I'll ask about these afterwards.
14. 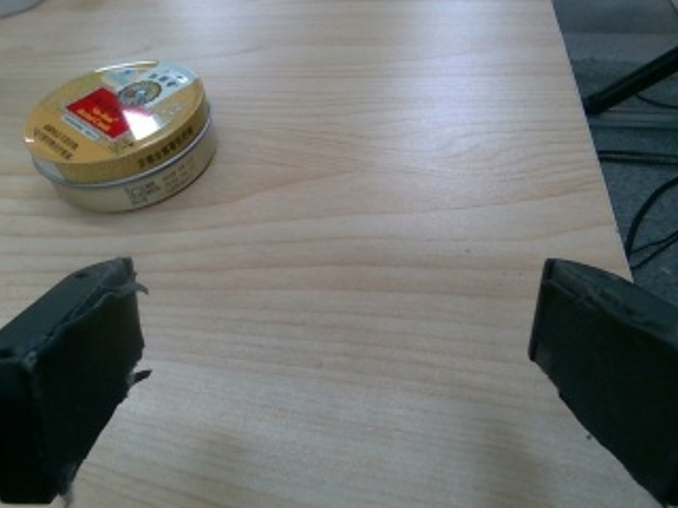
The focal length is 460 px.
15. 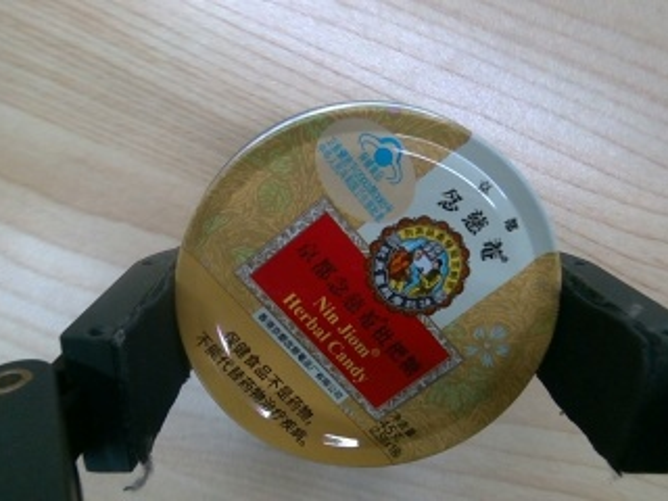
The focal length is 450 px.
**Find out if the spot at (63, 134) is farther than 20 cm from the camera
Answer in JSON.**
{"answer": false}

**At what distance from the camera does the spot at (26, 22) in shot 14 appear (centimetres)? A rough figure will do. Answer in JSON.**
{"answer_cm": 29}

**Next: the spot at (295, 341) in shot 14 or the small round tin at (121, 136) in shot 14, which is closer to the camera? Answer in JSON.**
{"answer": "spot at (295, 341) in shot 14"}

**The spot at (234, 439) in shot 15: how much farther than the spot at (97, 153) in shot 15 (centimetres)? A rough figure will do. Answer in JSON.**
{"answer_cm": 2}

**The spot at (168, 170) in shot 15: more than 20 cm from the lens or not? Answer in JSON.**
{"answer": false}

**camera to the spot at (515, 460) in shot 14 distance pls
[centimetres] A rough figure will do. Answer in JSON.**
{"answer_cm": 11}

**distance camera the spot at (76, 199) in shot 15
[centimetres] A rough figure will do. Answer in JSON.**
{"answer_cm": 12}

